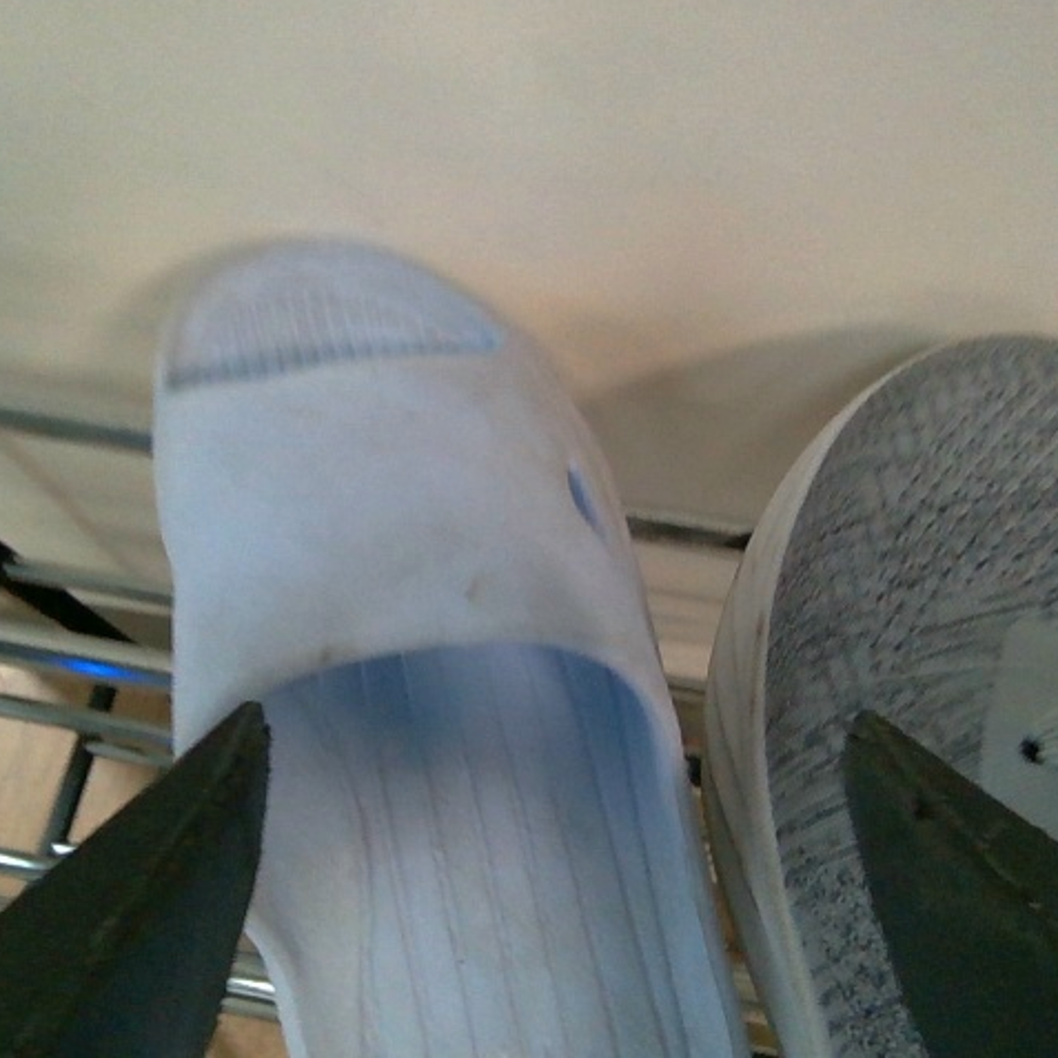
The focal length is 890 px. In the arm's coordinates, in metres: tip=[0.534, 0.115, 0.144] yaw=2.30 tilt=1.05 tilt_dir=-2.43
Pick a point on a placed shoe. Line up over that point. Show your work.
Placed shoe: at (965, 571)
Spot straight below the gripper: (515, 854)
Error right in the image ~ 0.084 m
Error up in the image ~ 0.048 m
Image right, in the arm's axes = (cos(yaw), sin(yaw)) = (cos(2.30), sin(2.30)) = (-0.666, 0.746)
Image up, in the arm's axes = (-sin(yaw), cos(yaw)) = (-0.746, -0.666)
Move = error right * image right + error up * image up = 0.084 * (-0.666, 0.746) + 0.048 * (-0.746, -0.666) = (-0.092, 0.031) m
Target = tip + move = (0.534, 0.115) + (-0.092, 0.031) = (0.442, 0.146) m
Length of the move = sqrt((-0.092)**2 + 0.031**2) = 0.097 m
Already lined up (within 0.02 m)? 0.097 >= 0.02, so no
